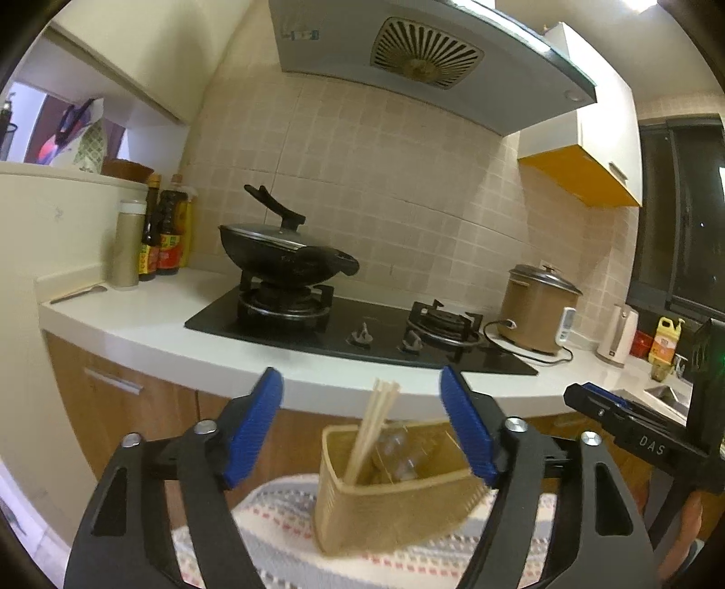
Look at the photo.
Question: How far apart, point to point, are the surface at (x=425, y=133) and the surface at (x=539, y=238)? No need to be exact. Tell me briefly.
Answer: roughly 65 centimetres

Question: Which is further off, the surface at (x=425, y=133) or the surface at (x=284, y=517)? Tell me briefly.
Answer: It's the surface at (x=425, y=133).

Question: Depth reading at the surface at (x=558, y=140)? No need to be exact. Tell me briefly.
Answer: Depth: 67 centimetres.

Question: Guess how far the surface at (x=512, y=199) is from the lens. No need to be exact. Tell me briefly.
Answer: 94 centimetres from the camera.

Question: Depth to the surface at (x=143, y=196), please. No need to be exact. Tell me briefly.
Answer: Estimated at 51 centimetres.

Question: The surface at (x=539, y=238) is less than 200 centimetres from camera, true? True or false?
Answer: True.

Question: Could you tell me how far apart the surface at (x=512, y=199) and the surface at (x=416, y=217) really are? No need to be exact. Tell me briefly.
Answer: It's about 43 centimetres.

